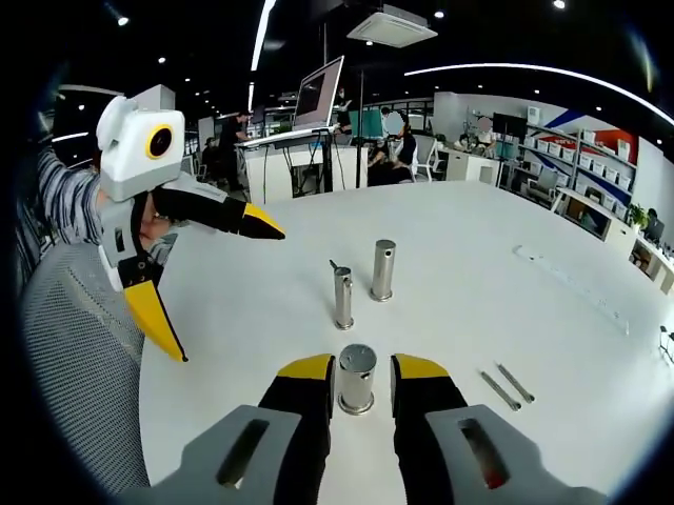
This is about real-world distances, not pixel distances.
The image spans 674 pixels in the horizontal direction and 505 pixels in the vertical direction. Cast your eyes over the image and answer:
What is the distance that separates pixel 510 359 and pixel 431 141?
2.788 meters

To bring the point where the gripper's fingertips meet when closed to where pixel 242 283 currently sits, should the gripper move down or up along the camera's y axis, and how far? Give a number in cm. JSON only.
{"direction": "up", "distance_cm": 2.8}

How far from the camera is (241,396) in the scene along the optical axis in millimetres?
139

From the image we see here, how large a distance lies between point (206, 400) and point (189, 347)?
67 millimetres

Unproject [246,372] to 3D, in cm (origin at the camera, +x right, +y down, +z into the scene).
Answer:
(-8.9, 10.0, 15.8)

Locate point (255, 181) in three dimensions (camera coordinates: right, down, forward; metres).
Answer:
(-0.885, -0.705, 1.855)

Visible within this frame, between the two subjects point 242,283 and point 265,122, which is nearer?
point 242,283

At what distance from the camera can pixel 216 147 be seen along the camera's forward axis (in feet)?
10.750

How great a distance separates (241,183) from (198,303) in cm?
414.6

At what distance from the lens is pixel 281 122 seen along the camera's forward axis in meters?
3.896

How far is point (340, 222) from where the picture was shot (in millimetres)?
421

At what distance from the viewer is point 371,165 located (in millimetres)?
2292

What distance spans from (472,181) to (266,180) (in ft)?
5.626

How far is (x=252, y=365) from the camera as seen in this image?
166 millimetres

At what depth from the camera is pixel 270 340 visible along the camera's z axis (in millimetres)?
192

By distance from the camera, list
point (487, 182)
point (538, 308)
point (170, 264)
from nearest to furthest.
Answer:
point (538, 308) < point (170, 264) < point (487, 182)

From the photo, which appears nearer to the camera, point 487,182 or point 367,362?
point 367,362

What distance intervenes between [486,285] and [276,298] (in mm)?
267

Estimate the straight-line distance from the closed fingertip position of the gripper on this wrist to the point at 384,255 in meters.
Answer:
0.110

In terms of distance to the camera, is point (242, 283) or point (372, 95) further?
point (372, 95)

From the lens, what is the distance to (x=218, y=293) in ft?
0.803

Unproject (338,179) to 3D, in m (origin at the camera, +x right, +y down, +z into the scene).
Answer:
(-0.118, -0.762, 2.088)

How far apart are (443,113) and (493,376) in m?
6.428

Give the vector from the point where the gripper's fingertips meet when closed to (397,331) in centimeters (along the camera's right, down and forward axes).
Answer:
(4.1, 1.0, 7.8)

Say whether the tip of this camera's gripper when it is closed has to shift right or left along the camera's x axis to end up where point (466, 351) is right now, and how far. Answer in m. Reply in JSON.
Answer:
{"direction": "right", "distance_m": 0.105}

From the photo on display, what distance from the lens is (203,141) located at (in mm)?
3432

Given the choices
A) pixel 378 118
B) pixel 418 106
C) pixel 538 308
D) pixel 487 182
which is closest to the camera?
pixel 538 308
